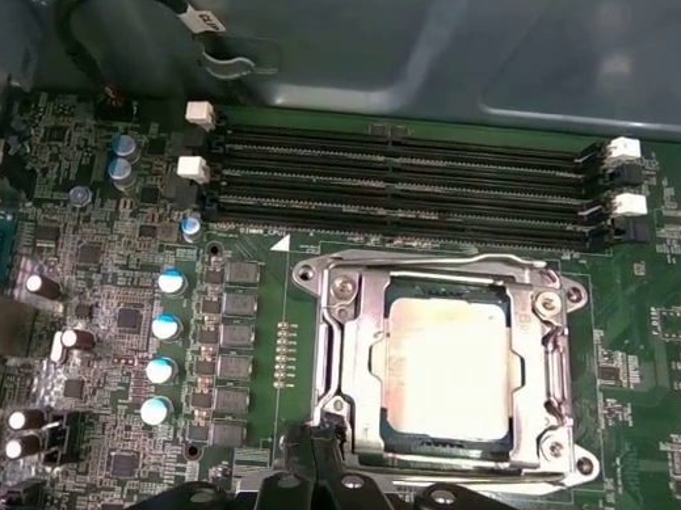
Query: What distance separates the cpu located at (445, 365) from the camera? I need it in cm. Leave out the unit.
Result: 17
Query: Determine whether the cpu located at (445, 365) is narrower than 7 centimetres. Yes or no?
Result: yes
